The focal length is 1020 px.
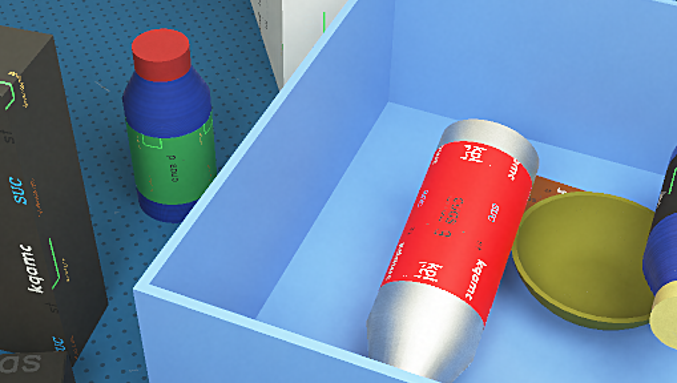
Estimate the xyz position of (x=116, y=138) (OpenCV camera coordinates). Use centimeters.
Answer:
(-14.1, -3.3, 65.1)

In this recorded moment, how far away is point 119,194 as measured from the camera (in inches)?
24.15

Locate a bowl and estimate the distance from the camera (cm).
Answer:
(587, 258), 57.3 cm

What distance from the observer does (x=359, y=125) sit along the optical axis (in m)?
0.63

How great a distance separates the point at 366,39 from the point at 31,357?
25.7cm

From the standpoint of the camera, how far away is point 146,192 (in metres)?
0.59

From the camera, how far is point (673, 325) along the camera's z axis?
455mm

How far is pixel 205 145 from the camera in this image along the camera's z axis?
572 millimetres

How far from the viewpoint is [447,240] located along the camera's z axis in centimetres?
49.5

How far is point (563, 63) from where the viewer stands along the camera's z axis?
60.9cm

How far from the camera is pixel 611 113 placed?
61.9 cm

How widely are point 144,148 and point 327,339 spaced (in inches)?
5.74

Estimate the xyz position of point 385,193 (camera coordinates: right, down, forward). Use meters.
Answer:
(0.028, 0.001, 0.615)
